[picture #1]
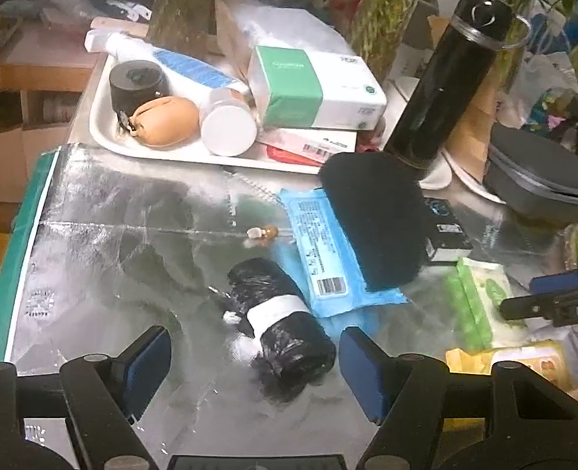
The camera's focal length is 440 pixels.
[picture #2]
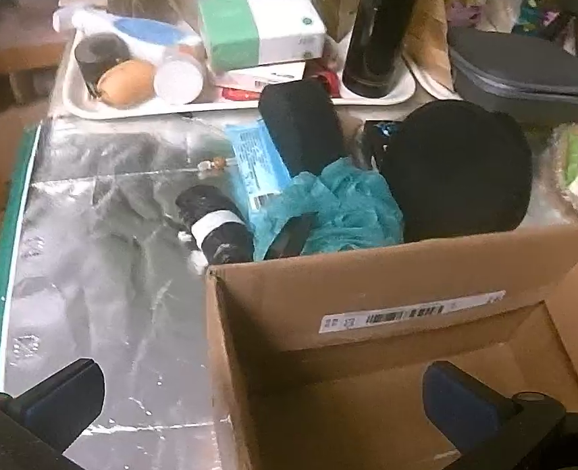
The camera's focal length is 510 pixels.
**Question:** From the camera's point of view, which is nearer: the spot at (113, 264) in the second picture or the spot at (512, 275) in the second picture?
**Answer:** It's the spot at (512, 275) in the second picture.

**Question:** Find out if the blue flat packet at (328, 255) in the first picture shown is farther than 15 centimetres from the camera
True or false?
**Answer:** true

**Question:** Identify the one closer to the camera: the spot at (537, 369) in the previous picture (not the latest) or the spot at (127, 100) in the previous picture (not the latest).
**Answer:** The spot at (537, 369) in the previous picture (not the latest) is closer to the camera.

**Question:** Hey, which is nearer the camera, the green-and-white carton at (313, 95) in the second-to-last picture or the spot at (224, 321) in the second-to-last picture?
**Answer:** The spot at (224, 321) in the second-to-last picture sits closer.

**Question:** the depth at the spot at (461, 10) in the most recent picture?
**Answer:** Around 67.5 centimetres.

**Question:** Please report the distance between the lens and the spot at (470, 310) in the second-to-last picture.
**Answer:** The depth is 40.1 centimetres.

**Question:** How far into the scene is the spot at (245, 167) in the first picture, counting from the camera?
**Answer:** Around 44.1 centimetres.

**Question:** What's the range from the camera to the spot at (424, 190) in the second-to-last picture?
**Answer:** The depth is 52.2 centimetres.

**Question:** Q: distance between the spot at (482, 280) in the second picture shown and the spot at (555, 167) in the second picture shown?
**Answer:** ~34.9 centimetres

